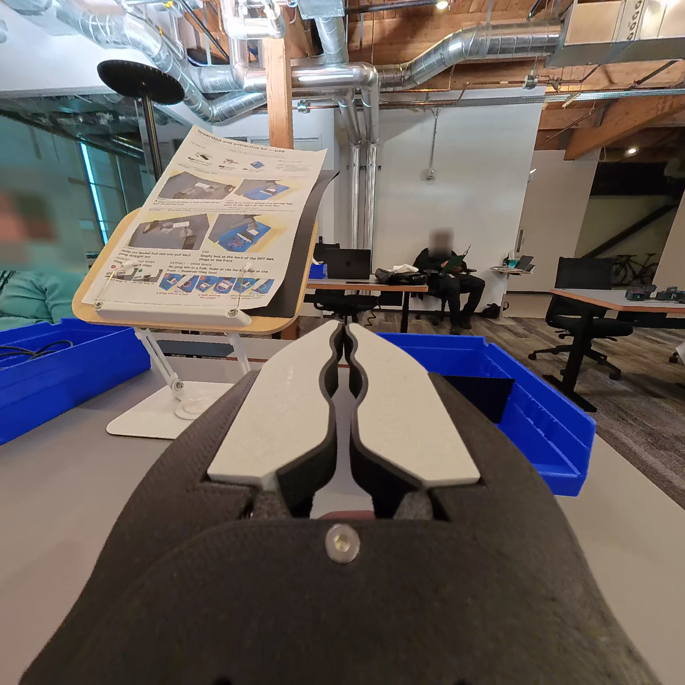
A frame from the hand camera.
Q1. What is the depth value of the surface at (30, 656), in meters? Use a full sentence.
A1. The surface at (30, 656) is at a depth of 0.19 meters.

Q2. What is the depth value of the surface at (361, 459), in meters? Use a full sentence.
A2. The surface at (361, 459) is at a depth of 0.07 meters.

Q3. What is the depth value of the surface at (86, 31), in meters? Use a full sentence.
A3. The surface at (86, 31) is at a depth of 2.34 meters.

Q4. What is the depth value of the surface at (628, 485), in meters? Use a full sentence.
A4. The surface at (628, 485) is at a depth of 0.33 meters.

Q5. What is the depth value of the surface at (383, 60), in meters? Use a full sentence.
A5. The surface at (383, 60) is at a depth of 3.33 meters.

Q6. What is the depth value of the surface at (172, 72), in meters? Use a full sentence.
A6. The surface at (172, 72) is at a depth of 2.67 meters.

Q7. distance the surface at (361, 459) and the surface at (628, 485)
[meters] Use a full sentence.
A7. The estimated distance from the surface at (628, 485) to the surface at (361, 459) is 0.43 meters.

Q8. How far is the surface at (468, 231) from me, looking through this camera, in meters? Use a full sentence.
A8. The z-distance from the camera to the surface at (468, 231) is 4.34 meters.

